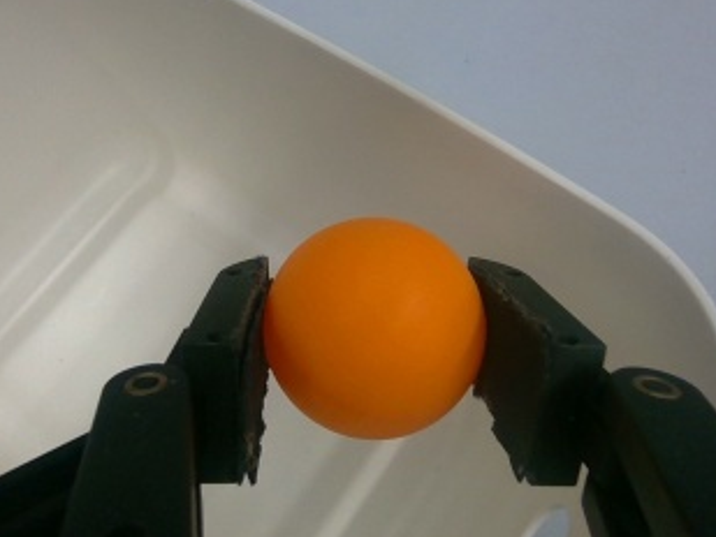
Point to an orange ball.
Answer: <374, 327>
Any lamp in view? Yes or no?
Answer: No
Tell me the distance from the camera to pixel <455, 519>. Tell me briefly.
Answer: Somewhere near 0.223 m.
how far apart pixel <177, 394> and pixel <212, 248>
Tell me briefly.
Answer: About 0.202 m, straight-line.
